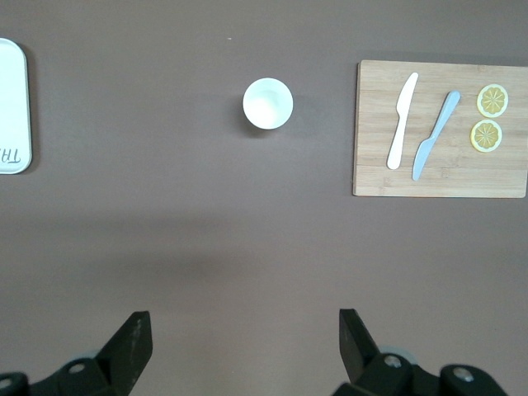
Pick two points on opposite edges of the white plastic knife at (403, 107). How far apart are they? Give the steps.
Actual span ≈ 16.4 cm
Edge pixels: (391, 168), (410, 75)
Apparent span = √((410 - 391)² + (168 - 75)²) = 95 px
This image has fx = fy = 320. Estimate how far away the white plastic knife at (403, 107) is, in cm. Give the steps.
Distance = focal length × actual span / apparent span = 320 × 16.4 / 95 = 55.2 cm
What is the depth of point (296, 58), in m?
0.56
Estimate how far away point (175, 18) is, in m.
0.54
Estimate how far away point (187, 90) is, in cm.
54.9
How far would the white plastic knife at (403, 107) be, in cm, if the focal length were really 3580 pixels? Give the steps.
Distance = focal length × actual span / apparent span = 3580 × 16.4 / 95 = 618.0 cm
